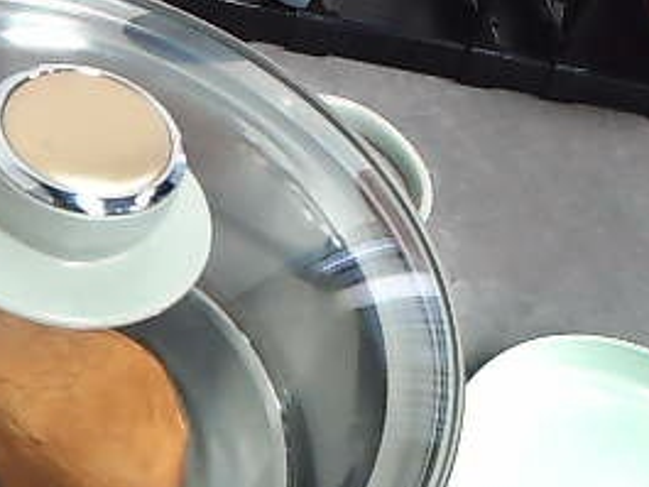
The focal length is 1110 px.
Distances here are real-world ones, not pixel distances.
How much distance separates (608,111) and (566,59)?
4.5cm

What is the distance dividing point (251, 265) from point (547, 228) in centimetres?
24.5

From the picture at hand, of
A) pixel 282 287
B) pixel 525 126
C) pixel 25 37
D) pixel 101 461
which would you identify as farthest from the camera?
pixel 525 126

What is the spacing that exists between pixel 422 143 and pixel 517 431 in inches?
7.29

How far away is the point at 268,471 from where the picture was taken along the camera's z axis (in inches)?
15.95

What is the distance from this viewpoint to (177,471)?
0.340m

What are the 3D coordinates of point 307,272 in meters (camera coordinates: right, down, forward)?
(-0.006, 0.010, 0.394)

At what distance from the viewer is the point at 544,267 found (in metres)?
0.587

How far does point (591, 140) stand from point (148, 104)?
17.36 inches

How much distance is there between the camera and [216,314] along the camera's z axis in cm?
43.1

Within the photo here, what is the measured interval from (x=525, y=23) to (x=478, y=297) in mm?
215

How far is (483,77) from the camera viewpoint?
662mm

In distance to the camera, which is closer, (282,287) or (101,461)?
(101,461)

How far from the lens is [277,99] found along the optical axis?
1.266ft

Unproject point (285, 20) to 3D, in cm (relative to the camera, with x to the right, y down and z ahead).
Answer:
(-2.0, -11.9, 60.8)

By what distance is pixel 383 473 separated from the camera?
32.0 centimetres

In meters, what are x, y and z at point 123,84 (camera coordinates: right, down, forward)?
(-0.049, -0.039, 0.281)

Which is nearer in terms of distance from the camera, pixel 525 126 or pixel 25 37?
pixel 25 37

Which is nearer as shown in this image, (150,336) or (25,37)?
(25,37)

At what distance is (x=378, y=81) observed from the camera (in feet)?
2.086

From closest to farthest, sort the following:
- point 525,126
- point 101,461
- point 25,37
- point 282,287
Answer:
point 101,461
point 25,37
point 282,287
point 525,126

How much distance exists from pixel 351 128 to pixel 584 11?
324mm

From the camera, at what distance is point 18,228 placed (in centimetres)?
26.5
